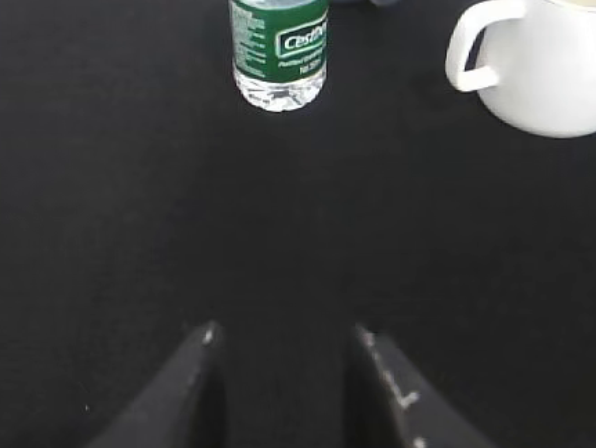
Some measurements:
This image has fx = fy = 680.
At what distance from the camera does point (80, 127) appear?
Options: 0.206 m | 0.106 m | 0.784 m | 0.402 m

0.402 m

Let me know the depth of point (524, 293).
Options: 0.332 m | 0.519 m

0.332 m

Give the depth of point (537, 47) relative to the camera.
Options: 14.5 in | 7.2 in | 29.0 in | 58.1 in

14.5 in

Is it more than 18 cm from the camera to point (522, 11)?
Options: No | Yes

Yes

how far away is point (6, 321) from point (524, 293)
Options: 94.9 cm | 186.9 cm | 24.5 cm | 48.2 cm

24.5 cm

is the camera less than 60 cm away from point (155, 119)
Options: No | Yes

Yes

